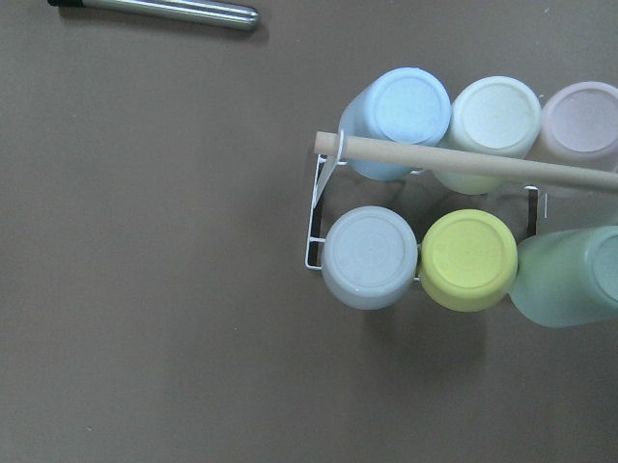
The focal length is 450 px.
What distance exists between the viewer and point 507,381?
426 millimetres

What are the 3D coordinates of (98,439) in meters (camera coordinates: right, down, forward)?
(-0.184, 0.180, 0.392)

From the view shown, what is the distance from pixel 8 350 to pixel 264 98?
33.1 cm

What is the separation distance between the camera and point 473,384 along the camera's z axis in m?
0.423

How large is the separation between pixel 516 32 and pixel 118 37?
16.40 inches

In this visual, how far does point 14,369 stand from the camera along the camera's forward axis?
395 millimetres

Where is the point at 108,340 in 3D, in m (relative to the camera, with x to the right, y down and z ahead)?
(-0.181, 0.096, 0.405)

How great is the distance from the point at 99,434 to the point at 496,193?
0.435 metres

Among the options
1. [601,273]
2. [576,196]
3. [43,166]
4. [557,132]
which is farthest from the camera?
[576,196]

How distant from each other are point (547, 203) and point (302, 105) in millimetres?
268

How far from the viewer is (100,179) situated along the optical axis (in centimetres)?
42.7

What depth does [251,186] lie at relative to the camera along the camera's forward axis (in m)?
0.437

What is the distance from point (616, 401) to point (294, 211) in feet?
1.182

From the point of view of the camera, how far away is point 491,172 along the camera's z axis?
26.8 centimetres

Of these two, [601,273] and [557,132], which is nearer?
[601,273]

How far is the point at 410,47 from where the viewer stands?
0.471 metres

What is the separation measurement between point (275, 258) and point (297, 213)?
0.049m

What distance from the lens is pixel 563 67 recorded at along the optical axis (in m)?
0.481

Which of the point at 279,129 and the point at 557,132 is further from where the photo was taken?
the point at 279,129

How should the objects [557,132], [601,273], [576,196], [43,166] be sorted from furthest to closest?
[576,196] → [43,166] → [557,132] → [601,273]

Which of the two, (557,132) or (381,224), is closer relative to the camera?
(381,224)

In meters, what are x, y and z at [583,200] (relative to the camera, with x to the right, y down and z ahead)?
(0.281, -0.035, 0.459)

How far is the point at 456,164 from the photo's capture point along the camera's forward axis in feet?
0.870
